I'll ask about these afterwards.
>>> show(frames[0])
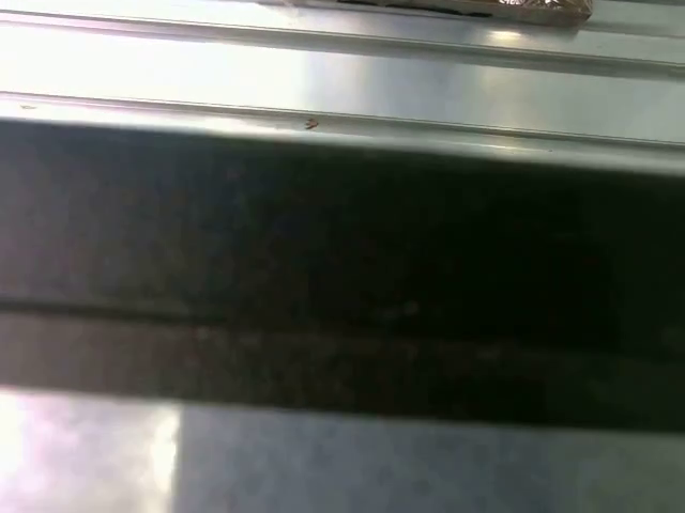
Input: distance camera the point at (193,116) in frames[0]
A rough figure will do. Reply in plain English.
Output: Along the camera's viewing axis, the point at (193,116) in frames[0] is 200 mm out.
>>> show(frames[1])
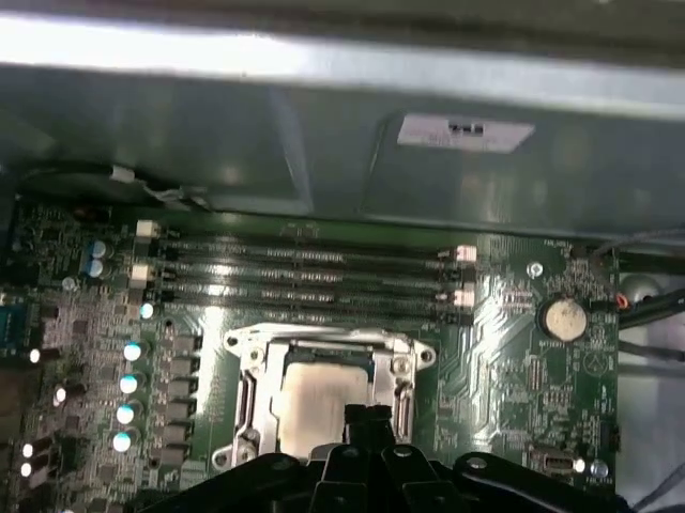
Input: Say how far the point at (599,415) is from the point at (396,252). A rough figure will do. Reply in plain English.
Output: distance from the point at (599,415) to the point at (396,252) is roughly 128 mm
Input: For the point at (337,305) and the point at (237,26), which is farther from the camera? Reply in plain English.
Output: Measured from the camera, the farther of the point at (337,305) and the point at (237,26) is the point at (337,305).
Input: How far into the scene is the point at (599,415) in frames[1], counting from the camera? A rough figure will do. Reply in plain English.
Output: The distance from the camera to the point at (599,415) in frames[1] is 206 mm.
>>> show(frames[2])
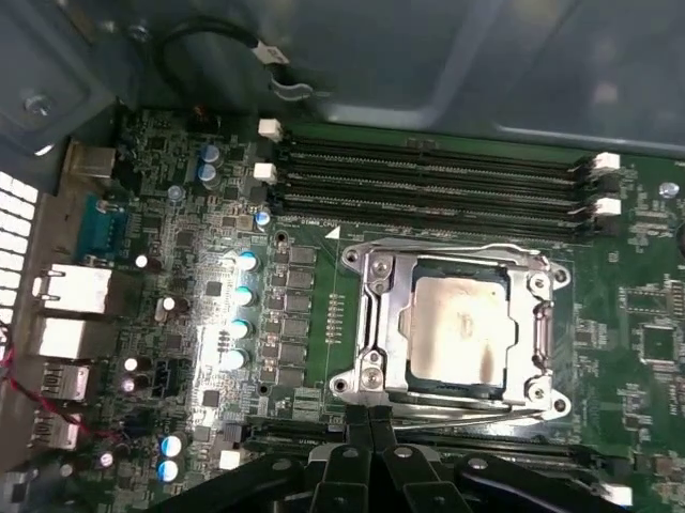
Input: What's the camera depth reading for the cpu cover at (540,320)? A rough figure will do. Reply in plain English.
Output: The distance between the camera and the cpu cover at (540,320) comes out to 181 mm.
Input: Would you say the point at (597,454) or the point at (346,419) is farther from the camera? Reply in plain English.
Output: Of the pair the point at (597,454) and the point at (346,419), the one farther out is the point at (597,454).
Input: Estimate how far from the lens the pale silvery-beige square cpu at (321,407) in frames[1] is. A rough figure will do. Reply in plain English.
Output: The camera is separated from the pale silvery-beige square cpu at (321,407) in frames[1] by 196 mm.
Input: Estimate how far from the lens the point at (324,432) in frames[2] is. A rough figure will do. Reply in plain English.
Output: The point at (324,432) in frames[2] is at a depth of 171 mm.
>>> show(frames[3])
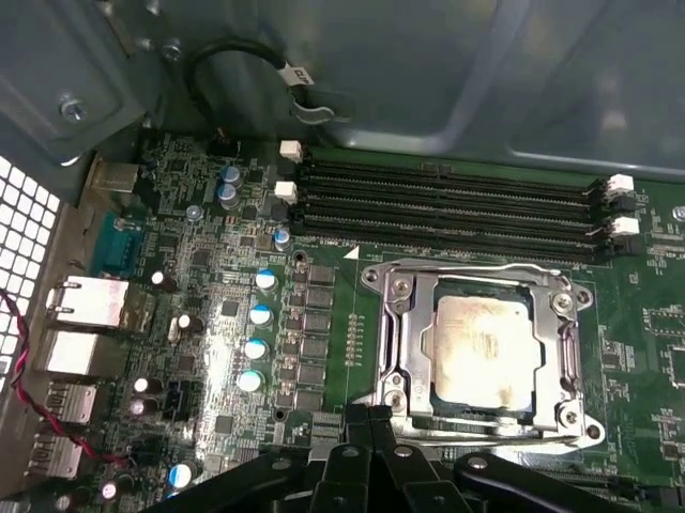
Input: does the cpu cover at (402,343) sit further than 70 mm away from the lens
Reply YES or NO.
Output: YES
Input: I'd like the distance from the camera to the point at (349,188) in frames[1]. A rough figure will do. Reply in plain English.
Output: The picture puts the point at (349,188) in frames[1] at a depth of 159 mm.
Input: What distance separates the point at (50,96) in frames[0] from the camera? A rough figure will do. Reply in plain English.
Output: The point at (50,96) in frames[0] has a depth from the camera of 199 mm.
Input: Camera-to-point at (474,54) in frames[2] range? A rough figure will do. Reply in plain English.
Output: The scene depth at the point at (474,54) in frames[2] is 148 mm.
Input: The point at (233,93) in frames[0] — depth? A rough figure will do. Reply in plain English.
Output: From the lens, the point at (233,93) in frames[0] is about 201 mm away.
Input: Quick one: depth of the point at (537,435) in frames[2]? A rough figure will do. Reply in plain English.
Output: The distance between the lens and the point at (537,435) in frames[2] is 177 mm.
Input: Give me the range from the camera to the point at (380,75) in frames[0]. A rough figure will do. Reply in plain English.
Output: The point at (380,75) in frames[0] has a depth from the camera of 202 mm.
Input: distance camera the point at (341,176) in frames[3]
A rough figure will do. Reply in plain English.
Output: Measured from the camera, the point at (341,176) in frames[3] is 197 mm away.
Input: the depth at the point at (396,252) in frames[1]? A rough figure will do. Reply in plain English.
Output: The distance between the lens and the point at (396,252) in frames[1] is 209 mm.
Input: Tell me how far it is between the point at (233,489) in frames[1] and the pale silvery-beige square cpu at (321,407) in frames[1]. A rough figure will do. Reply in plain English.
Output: The 3D distance between the point at (233,489) in frames[1] and the pale silvery-beige square cpu at (321,407) in frames[1] comes to 100 mm.
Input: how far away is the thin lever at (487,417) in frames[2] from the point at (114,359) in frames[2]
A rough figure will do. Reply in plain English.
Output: The distance separating the point at (114,359) in frames[2] and the thin lever at (487,417) in frames[2] is roughly 158 mm.
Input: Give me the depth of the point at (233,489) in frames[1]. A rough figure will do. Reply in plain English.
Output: From where the picture was taken, the point at (233,489) in frames[1] is about 98 mm away.
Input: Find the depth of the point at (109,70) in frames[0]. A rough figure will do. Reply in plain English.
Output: From the lens, the point at (109,70) in frames[0] is about 199 mm away.
